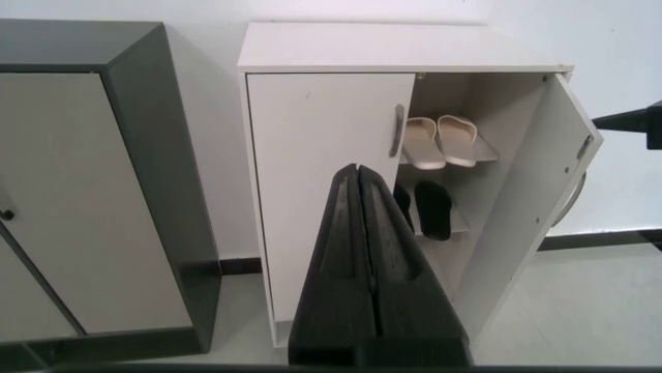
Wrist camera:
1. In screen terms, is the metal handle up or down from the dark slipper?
up
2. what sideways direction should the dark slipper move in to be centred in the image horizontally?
left
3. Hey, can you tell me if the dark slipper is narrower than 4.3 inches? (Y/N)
Y
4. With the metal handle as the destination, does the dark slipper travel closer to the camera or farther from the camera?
closer
